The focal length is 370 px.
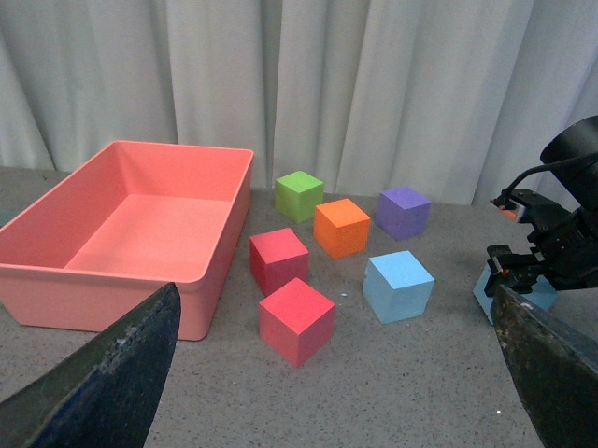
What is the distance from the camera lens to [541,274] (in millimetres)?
404

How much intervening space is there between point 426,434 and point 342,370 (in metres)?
0.099

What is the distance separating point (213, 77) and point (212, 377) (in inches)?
18.69

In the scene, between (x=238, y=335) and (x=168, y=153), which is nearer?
(x=238, y=335)

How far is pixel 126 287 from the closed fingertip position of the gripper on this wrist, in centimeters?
32.1

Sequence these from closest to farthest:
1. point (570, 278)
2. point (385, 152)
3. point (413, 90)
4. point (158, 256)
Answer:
point (570, 278), point (158, 256), point (413, 90), point (385, 152)

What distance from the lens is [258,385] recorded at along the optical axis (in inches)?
14.86

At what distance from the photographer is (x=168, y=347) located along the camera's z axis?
0.092 m

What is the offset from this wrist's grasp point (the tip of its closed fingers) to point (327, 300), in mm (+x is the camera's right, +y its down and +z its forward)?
(21, 58, 301)

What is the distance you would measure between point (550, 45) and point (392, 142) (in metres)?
0.273

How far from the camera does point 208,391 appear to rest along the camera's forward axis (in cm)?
36.8

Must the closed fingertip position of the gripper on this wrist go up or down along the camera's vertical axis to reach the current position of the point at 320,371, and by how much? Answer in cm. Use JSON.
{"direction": "down", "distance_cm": 13.2}

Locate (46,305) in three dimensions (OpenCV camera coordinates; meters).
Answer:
(-0.269, 0.081, 0.394)

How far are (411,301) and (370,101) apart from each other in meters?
0.336

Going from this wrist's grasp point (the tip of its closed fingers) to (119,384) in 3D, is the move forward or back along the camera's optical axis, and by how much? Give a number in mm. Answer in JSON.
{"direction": "back", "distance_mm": 31}

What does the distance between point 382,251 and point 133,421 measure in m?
0.532

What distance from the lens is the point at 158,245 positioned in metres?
0.559

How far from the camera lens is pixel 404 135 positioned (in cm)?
66.1

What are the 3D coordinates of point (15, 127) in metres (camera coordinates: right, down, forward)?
(-0.534, -0.193, 0.697)

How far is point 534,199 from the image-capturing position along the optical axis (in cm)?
40.6

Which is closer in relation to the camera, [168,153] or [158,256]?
[158,256]

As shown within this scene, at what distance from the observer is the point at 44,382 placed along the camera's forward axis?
0.064 m

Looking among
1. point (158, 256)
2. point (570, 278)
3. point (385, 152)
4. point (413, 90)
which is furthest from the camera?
point (385, 152)

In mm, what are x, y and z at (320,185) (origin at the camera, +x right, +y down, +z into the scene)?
(37, -75, 635)

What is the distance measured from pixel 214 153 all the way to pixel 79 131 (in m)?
0.302

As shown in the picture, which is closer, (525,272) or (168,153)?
(525,272)

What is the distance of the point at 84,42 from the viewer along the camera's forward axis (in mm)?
627
